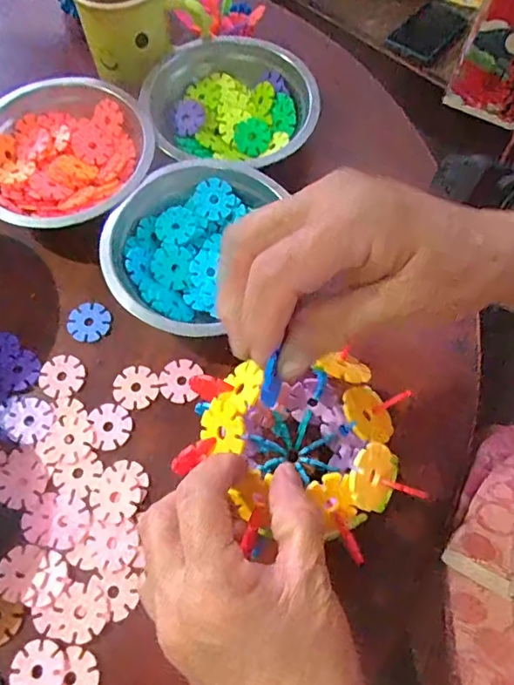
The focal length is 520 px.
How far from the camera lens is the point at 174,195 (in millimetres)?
404

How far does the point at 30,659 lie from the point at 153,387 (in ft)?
0.580

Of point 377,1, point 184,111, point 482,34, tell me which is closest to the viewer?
point 184,111

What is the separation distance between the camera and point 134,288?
1.214ft

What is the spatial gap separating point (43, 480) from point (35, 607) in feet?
0.246

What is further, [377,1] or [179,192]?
[377,1]

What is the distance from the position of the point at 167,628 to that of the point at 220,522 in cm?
4.4

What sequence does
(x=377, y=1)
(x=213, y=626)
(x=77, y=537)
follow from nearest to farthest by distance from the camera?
(x=213, y=626) < (x=77, y=537) < (x=377, y=1)

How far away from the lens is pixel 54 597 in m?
0.312

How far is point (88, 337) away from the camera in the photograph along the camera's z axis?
0.382 m

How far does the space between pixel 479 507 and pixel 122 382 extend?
0.244 m

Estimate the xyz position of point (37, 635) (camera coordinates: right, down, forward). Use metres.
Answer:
(-0.130, 0.174, 0.306)

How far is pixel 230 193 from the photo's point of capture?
402mm

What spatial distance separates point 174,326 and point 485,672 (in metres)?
0.255

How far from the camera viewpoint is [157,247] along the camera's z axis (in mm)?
396

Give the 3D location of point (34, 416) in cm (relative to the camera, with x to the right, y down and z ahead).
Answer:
(-15.4, 5.1, 35.6)

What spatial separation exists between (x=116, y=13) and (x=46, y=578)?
0.419 meters

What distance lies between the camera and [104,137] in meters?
0.430

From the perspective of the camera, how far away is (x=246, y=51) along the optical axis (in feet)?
1.473

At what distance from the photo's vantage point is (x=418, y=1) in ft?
2.806

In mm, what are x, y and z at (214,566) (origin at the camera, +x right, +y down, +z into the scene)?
(-16, 82, 190)

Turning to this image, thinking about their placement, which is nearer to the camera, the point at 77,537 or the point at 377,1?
the point at 77,537

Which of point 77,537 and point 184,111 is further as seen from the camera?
point 184,111
